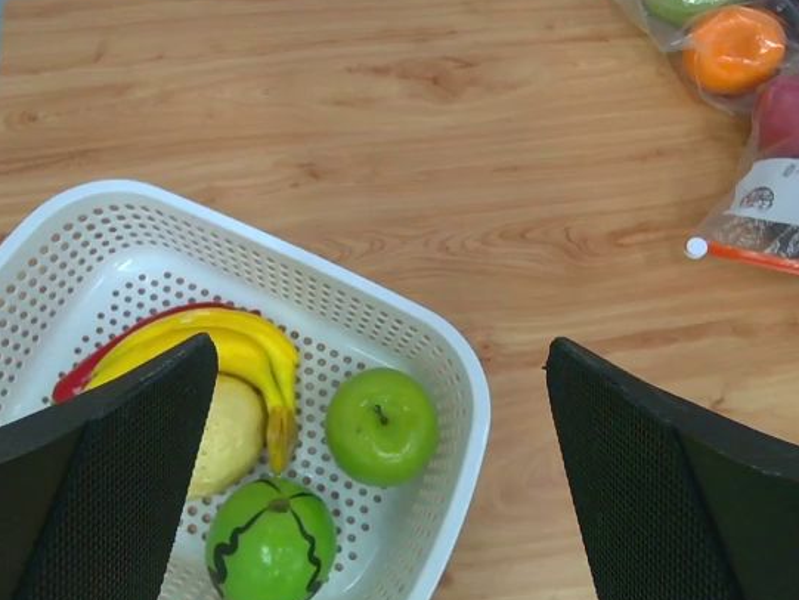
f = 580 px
Operator: Relative to the yellow fruit at (232, 441), is a rightward gripper move in the camera view a move away from or toward it?
A: toward
B: away from
Robot: B
Operator: If the yellow fruit at (232, 441) is the target, is a leftward correction in the camera view the wrong move?
A: yes
B: no
Robot: B
